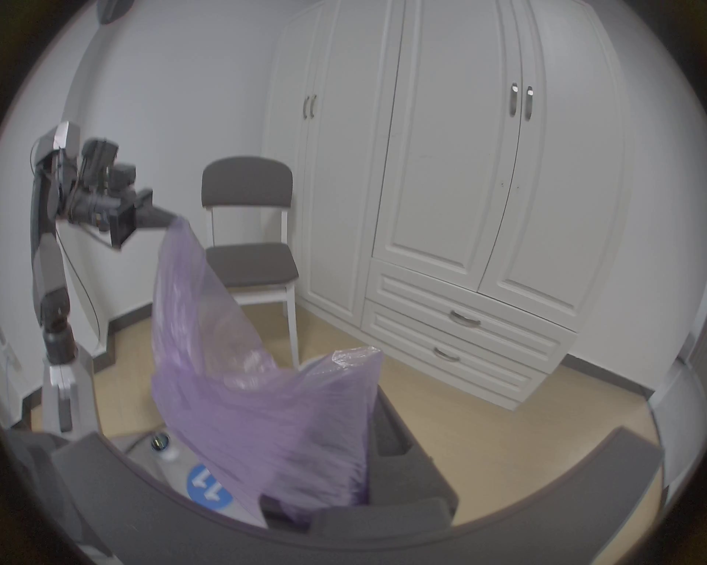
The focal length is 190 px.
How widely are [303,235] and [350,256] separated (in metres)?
0.295

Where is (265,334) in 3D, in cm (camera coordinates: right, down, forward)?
(-44.5, 25.9, 89.0)

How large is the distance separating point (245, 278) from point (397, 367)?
0.712 m

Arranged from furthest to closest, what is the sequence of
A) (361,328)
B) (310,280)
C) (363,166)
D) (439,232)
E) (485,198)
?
(310,280), (361,328), (363,166), (439,232), (485,198)

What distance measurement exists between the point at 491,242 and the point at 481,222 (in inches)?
2.68

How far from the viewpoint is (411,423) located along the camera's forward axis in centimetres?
56.9

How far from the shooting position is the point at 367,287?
0.794m

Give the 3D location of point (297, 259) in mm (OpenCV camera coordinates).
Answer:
(-300, -125, 998)

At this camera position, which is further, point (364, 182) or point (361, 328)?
point (361, 328)

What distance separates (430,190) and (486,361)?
0.638 metres

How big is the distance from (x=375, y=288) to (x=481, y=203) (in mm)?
489

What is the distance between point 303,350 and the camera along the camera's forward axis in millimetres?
842

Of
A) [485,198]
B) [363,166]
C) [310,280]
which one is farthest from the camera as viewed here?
[310,280]

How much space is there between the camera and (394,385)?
720 millimetres

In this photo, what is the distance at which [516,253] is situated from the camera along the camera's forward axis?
0.449 meters

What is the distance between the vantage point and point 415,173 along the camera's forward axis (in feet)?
1.777

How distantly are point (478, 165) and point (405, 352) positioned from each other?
75.1 centimetres

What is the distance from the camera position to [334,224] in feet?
2.584

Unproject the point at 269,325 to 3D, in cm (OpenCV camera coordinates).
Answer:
(-44.8, 22.7, 95.0)

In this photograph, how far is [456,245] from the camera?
54.9 centimetres

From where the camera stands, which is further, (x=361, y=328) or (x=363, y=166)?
(x=361, y=328)

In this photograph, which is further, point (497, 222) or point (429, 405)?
point (429, 405)

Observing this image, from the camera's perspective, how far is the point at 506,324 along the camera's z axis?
516mm
